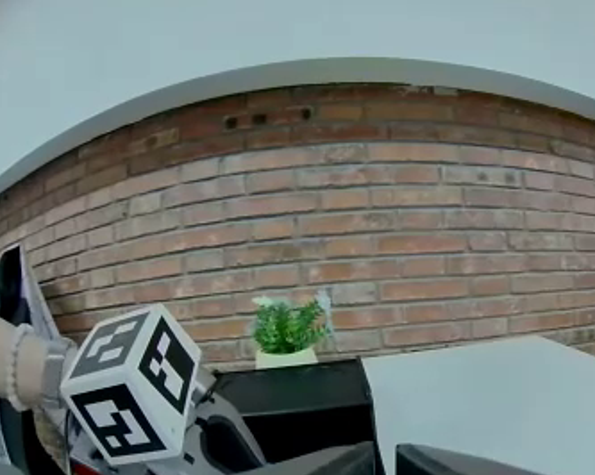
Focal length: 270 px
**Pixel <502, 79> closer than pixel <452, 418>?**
no

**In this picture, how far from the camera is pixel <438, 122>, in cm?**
Somewhere near 66.4 centimetres.

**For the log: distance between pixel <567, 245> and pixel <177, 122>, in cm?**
~119.0 centimetres

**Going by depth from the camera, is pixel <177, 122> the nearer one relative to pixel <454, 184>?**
no

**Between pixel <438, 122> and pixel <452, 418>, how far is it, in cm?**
Estimated: 71.5 centimetres.

